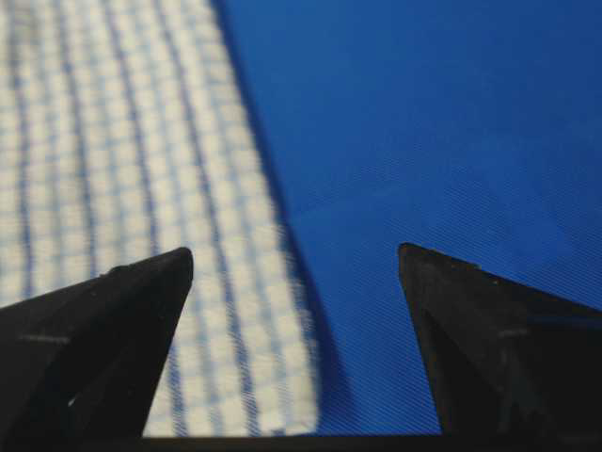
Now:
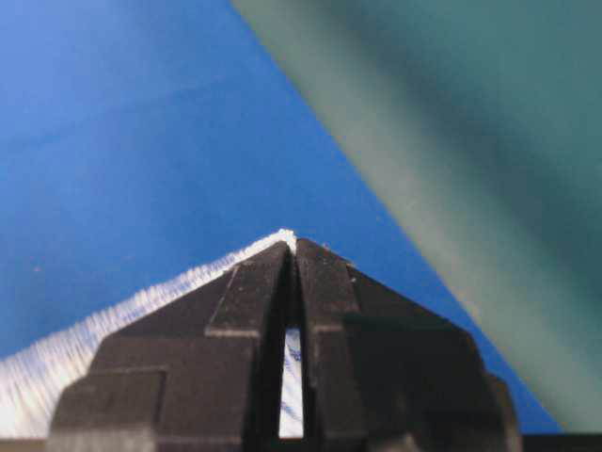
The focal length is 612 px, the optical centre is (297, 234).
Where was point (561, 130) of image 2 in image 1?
out of view
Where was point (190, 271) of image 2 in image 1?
out of view
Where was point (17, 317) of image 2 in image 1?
out of view
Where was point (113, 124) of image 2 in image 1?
out of view
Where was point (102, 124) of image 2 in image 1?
out of view
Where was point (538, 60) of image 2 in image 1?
out of view
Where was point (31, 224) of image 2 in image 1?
out of view
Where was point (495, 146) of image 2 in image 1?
out of view
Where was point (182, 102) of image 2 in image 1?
out of view
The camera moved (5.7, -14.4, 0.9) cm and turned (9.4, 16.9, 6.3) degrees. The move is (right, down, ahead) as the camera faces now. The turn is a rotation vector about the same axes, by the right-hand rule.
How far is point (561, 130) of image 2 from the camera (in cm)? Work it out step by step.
Same point in image 1: out of view, so can't triangulate
Depth ≈ 36.0 cm
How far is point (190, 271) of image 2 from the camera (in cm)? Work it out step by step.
Same point in image 1: out of view, so can't triangulate
Depth ≈ 34.9 cm
